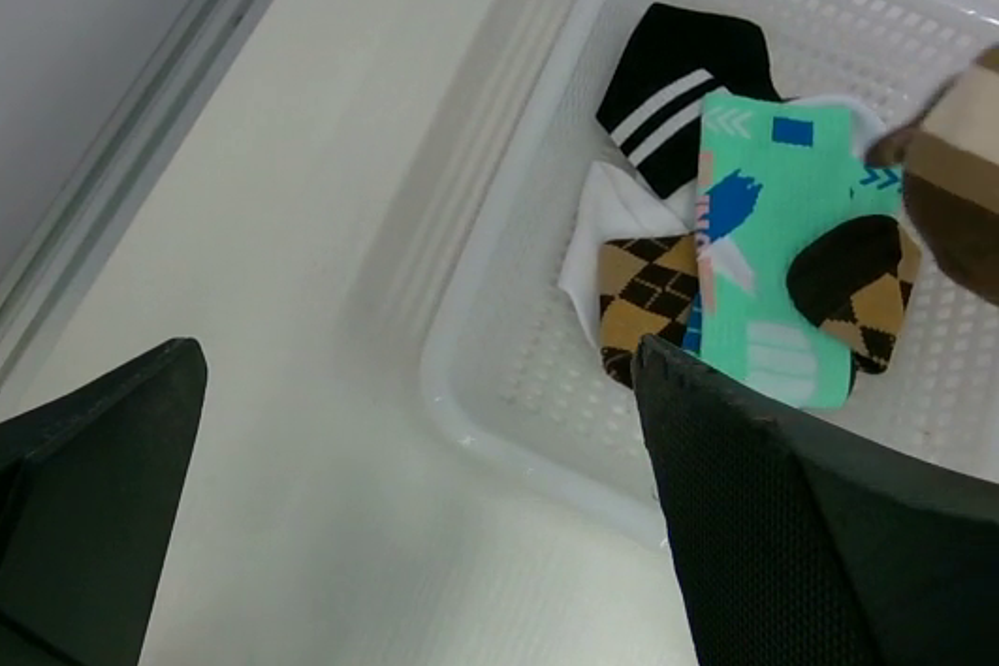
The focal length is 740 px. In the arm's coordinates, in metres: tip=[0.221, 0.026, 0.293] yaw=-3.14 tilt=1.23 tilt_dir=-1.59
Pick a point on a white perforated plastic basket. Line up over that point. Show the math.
White perforated plastic basket: pixel (516, 386)
Going straight down, the gripper lands at: (385, 468)
Gap right in the image ≈ 0.076 m
Gap up in the image ≈ 0.047 m
Image right, in the arm's axes = (cos(yaw), sin(yaw)) = (cos(-3.14), sin(-3.14)) = (-1.000, -0.002)
Image up, in the arm's axes = (-sin(yaw), cos(yaw)) = (0.002, -1.000)
Move = gap right × image right + gap up × image up = 0.076 × (-1.000, -0.002) + 0.047 × (0.002, -1.000) = (-0.076, -0.047) m
Target = tip + move = (0.221, 0.026) + (-0.076, -0.047) = (0.145, -0.021) m
Distance to move = √((-0.076)² + (-0.047)²) = 0.089 m
Already lined up (within 0.02 m)? 0.089 ≥ 0.02, so no
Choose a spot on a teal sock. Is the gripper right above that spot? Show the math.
Teal sock: pixel (783, 179)
Going straight down, the gripper lands at: (385, 468)
Gap right in the image ≈ 0.227 m
Gap up in the image ≈ 0.159 m
Image right, in the arm's axes = (cos(yaw), sin(yaw)) = (cos(-3.14), sin(-3.14)) = (-1.000, -0.002)
Image up, in the arm's axes = (-sin(yaw), cos(yaw)) = (0.002, -1.000)
Move = gap right × image right + gap up × image up = 0.227 × (-1.000, -0.002) + 0.159 × (0.002, -1.000) = (-0.227, -0.159) m
Target = tip + move = (0.221, 0.026) + (-0.227, -0.159) = (-0.006, -0.133) m
Distance to move = √((-0.227)² + (-0.159)²) = 0.277 m
Lined up (within 0.02 m)? 0.277 ≥ 0.02, so no
